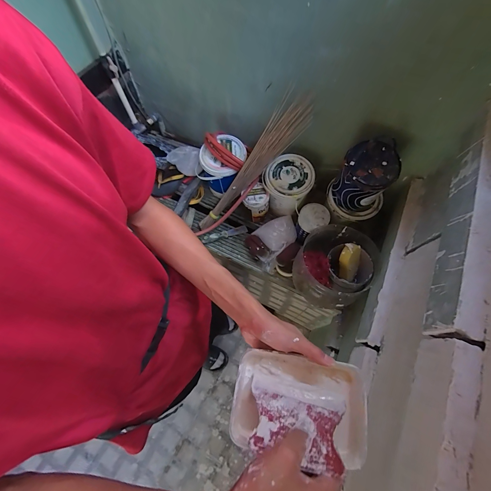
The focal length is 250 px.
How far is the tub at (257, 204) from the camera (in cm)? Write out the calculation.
Edge pixels: (249, 191), (264, 216)
Physical size parallel to the image plane: about 11.5 cm
Size in the image = sqrt((264 - 249)^2 + (216 - 191)^2) = 29 px
Distance from the camera = focal length * physical size / size in the image = 250 * 11.5 / 29 = 99.1 cm
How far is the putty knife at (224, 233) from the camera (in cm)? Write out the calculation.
Edge pixels: (201, 241), (246, 228)
Physical size parallel to the image plane: about 19.6 cm
Size in the image = sqrt((246 - 201)^2 + (241 - 228)^2) = 47 px
Distance from the camera = focal length * physical size / size in the image = 250 * 19.6 / 47 = 104.3 cm
